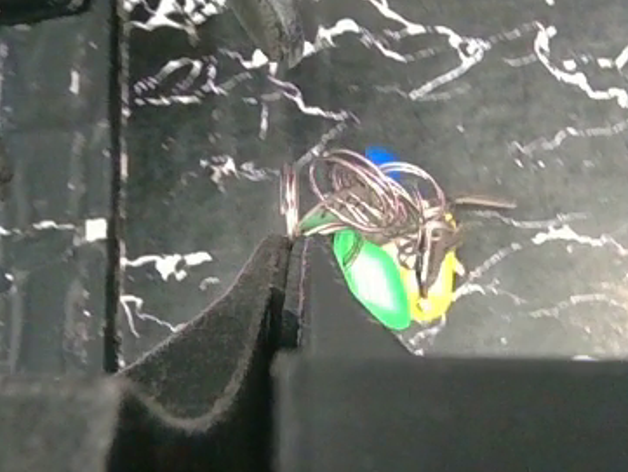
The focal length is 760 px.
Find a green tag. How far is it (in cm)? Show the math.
Pixel: (374, 279)
Opposite edges: (354, 232), (397, 330)
Apparent span = sqrt((397 - 354)^2 + (330 - 232)^2) = 107 px
True span ≈ 4.5 cm
Depth = focal length * true span / apparent span = 760 * 4.5 / 107 = 32.0 cm
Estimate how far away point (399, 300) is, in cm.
31.7
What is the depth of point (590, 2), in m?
0.331
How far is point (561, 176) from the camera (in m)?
0.317
